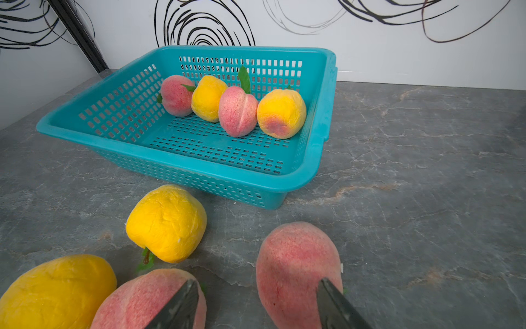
Query: 4 centimetres wide hole, the pink peach located at (238, 103) pass or not
Result: no
